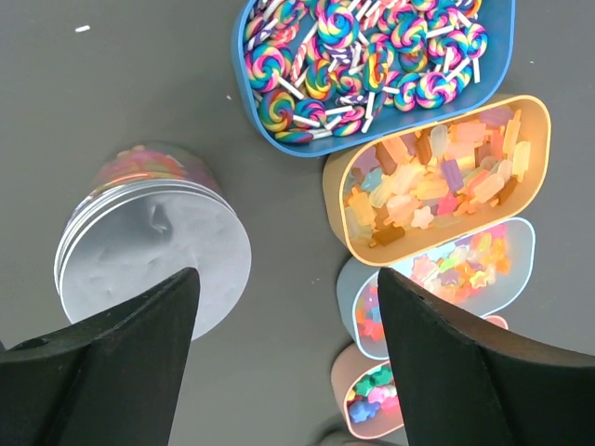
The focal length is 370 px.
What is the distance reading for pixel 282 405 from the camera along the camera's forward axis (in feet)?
1.22

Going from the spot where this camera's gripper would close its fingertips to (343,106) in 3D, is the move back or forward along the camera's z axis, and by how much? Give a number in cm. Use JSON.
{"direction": "forward", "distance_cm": 10.0}

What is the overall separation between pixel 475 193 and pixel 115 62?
0.944ft

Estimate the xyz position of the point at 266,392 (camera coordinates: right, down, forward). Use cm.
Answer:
(-3.1, 16.4, 35.7)

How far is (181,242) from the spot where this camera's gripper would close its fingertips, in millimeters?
51

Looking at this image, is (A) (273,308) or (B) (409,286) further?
(A) (273,308)

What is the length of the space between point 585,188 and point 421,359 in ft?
1.35

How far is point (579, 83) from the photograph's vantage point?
1.099 ft

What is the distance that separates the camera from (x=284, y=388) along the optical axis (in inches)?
14.30

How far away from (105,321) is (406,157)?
26.1cm

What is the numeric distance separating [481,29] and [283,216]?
0.645ft

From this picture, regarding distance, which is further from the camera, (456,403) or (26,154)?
(26,154)

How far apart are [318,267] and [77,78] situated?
221 millimetres

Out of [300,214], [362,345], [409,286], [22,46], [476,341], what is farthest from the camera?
[362,345]

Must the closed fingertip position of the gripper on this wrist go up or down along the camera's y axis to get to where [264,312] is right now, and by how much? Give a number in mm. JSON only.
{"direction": "down", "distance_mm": 56}

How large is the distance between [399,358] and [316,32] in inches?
8.16

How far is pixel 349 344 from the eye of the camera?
0.37 metres

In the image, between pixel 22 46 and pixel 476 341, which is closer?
pixel 476 341

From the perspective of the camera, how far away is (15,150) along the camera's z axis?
0.717 ft

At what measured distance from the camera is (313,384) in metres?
0.37

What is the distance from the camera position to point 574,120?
13.79 inches

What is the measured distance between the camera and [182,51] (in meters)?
0.23

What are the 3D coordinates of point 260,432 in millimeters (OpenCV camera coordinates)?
(-38, 215, 377)

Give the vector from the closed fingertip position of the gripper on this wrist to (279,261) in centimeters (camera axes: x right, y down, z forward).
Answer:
(-1.1, 0.9, 15.7)

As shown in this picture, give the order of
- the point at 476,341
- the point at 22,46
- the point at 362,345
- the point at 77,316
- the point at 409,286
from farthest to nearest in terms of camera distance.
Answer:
the point at 362,345 > the point at 22,46 > the point at 77,316 > the point at 409,286 > the point at 476,341

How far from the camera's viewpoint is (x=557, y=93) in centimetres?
33.1

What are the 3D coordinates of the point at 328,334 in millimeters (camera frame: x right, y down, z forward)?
(30, 105, 354)
